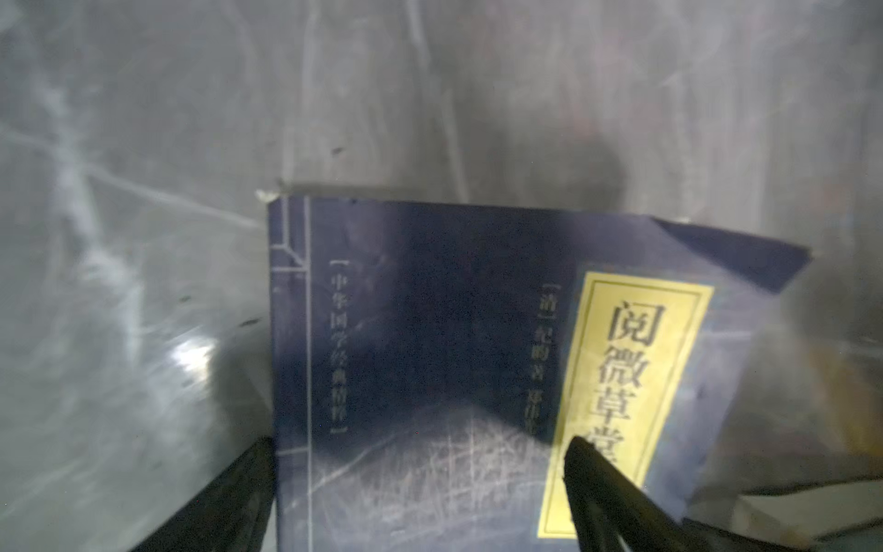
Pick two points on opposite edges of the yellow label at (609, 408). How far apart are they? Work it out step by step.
Real size ≈ 3.3 cm
Edges: (561, 398), (666, 420)
Size in pixels = √((666 − 561)² + (420 − 398)²) = 107 px
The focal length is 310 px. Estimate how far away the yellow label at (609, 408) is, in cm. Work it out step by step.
Distance = focal length × real size / size in pixels = 310 × 3.3 / 107 = 9.6 cm
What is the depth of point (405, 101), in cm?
8.6
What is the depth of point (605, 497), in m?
0.07
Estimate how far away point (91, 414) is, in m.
0.08
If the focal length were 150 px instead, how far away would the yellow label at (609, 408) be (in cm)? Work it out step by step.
Distance = focal length × real size / size in pixels = 150 × 3.3 / 107 = 4.6 cm
